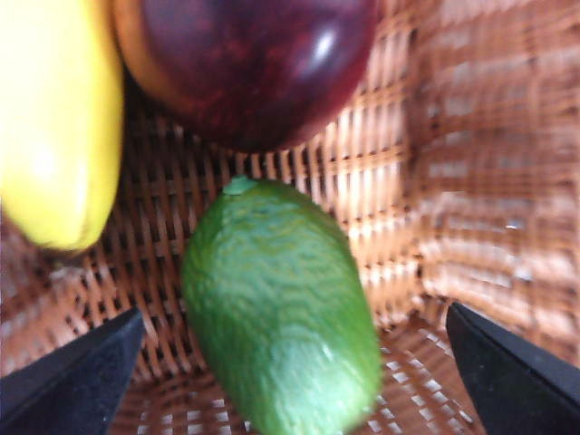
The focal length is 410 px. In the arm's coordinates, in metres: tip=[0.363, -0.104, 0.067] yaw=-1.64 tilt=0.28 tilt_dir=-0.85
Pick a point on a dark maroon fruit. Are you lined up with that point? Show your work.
Dark maroon fruit: at (249, 63)
Going straight down, the gripper lands at: (300, 316)
Error right in the image ≈ -0.015 m
Error up in the image ≈ 0.068 m
Image right, in the arm's axes = (cos(yaw), sin(yaw)) = (cos(-1.64), sin(-1.64)) = (-0.069, -0.998)
Image up, in the arm's axes = (-sin(yaw), cos(yaw)) = (0.998, -0.069)
Move = error right * image right + error up * image up = -0.015 * (-0.069, -0.998) + 0.068 * (0.998, -0.069) = (0.069, 0.010) m
Target = tip + move = (0.363, -0.104) + (0.069, 0.010) = (0.432, -0.094) m
Length of the move = sqrt(0.069^2 + 0.010^2) = 0.070 m
Lined up (within 0.02 m)? 0.070 >= 0.02, so no
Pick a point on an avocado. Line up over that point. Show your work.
Avocado: at (282, 313)
Going straight down, the gripper lands at: (300, 316)
Error right in the image ≈ -0.009 m
Error up in the image ≈ 0.009 m
Image right, in the arm's axes = (cos(yaw), sin(yaw)) = (cos(-1.64), sin(-1.64)) = (-0.069, -0.998)
Image up, in the arm's axes = (-sin(yaw), cos(yaw)) = (0.998, -0.069)
Move = error right * image right + error up * image up = -0.009 * (-0.069, -0.998) + 0.009 * (0.998, -0.069) = (0.010, 0.008) m
Target = tip + move = (0.363, -0.104) + (0.010, 0.008) = (0.373, -0.096) m
Length of the move = sqrt(0.010^2 + 0.008^2) = 0.013 m
Lined up before moving (within 0.02 m)? 0.013 < 0.02, so yes
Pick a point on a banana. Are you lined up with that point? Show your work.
Banana: at (59, 119)
Going straight down, the gripper lands at: (300, 316)
Error right in the image ≈ -0.060 m
Error up in the image ≈ 0.058 m
Image right, in the arm's axes = (cos(yaw), sin(yaw)) = (cos(-1.64), sin(-1.64)) = (-0.069, -0.998)
Image up, in the arm's axes = (-sin(yaw), cos(yaw)) = (0.998, -0.069)
Move = error right * image right + error up * image up = -0.060 * (-0.069, -0.998) + 0.058 * (0.998, -0.069) = (0.062, 0.056) m
Target = tip + move = (0.363, -0.104) + (0.062, 0.056) = (0.425, -0.048) m
Length of the move = sqrt(0.062^2 + 0.056^2) = 0.084 m
Lined up (within 0.02 m)? 0.084 >= 0.02, so no
